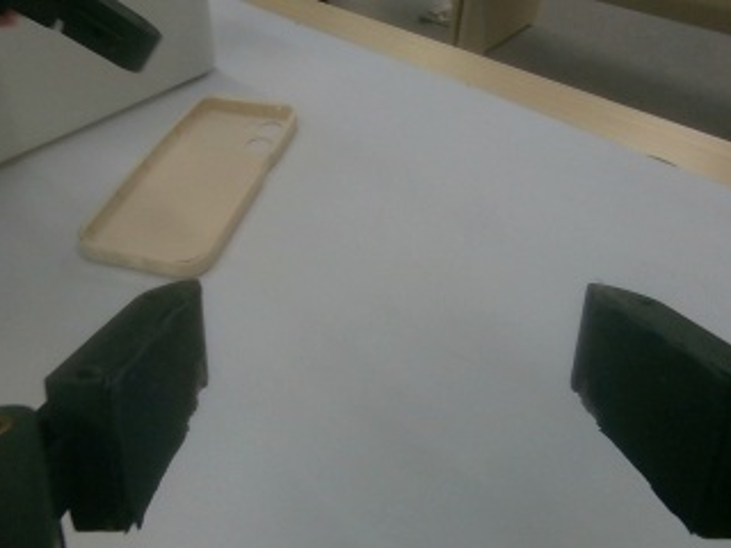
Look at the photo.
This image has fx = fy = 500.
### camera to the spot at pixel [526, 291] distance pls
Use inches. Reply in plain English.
The spot at pixel [526, 291] lies at roughly 10.4in from the camera.

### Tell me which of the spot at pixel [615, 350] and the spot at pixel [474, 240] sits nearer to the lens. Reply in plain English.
For the spot at pixel [615, 350] versus the spot at pixel [474, 240], closer to the camera is the spot at pixel [615, 350].

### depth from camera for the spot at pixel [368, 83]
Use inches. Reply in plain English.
The camera is separated from the spot at pixel [368, 83] by 16.1in.

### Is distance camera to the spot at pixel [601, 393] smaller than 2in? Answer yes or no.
No

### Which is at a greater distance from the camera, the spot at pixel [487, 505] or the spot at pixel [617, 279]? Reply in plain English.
Seen from the camera, of the spot at pixel [487, 505] and the spot at pixel [617, 279] the further one is the spot at pixel [617, 279].

